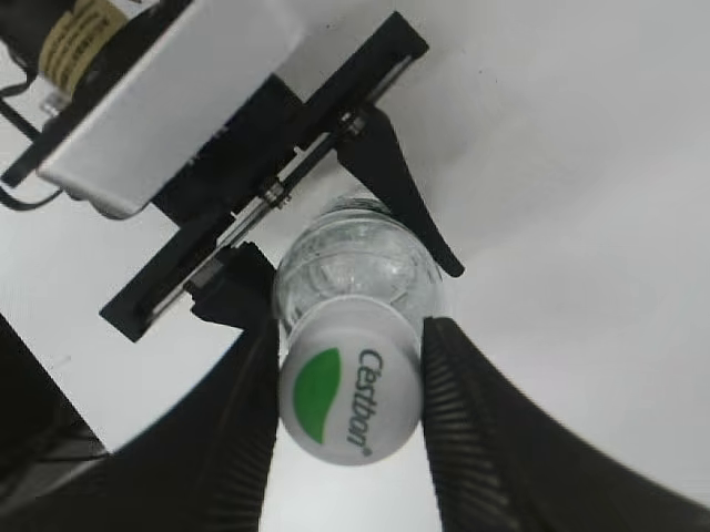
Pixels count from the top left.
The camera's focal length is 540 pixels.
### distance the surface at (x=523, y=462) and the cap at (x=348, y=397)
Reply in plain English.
approx 2.1 in

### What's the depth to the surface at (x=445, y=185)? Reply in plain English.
Somewhere near 11.9 in.

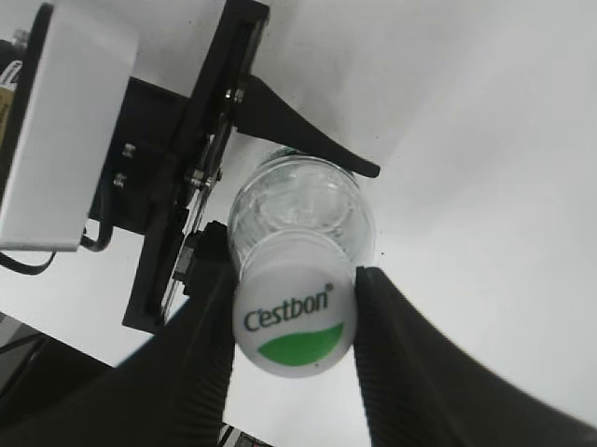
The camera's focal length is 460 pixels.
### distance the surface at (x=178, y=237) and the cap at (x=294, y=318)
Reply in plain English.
approx 5.2 in

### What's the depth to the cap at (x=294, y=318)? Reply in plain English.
Somewhere near 4.6 in.

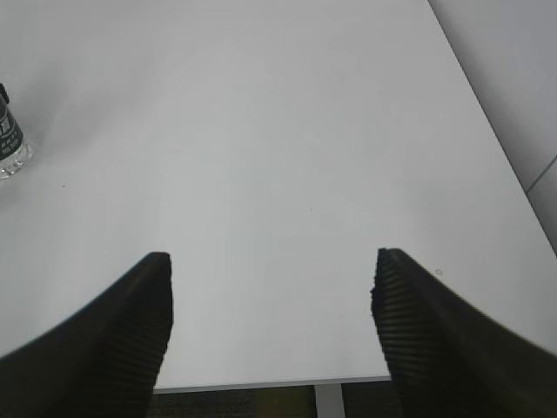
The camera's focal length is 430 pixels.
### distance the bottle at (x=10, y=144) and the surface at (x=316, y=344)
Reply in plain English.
approx 13.6 in

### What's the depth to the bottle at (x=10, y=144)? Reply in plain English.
Somewhere near 16.5 in.

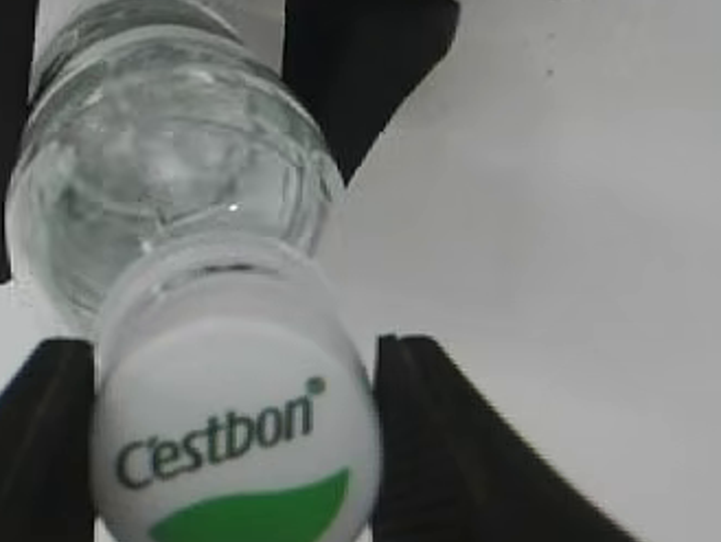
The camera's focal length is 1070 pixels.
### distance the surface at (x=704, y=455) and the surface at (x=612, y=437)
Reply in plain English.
approx 1.5 in

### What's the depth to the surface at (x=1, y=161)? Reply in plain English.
Somewhere near 8.1 in.

